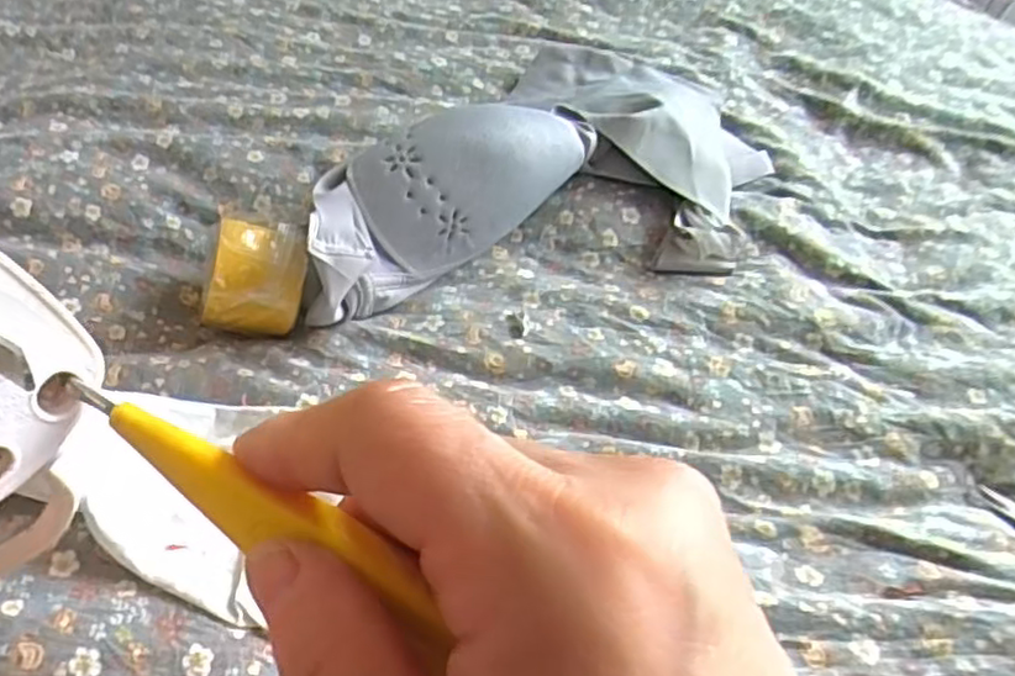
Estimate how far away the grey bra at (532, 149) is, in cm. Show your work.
Endpoints: (308, 214), (768, 155)
True size ≈ 28.6 cm
Size in the image = √((768 - 308)² + (214 - 155)²) = 464 px
Focal length ≈ 810 px
Depth = focal length × true size / size in the image = 810 × 28.6 / 464 = 49.9 cm
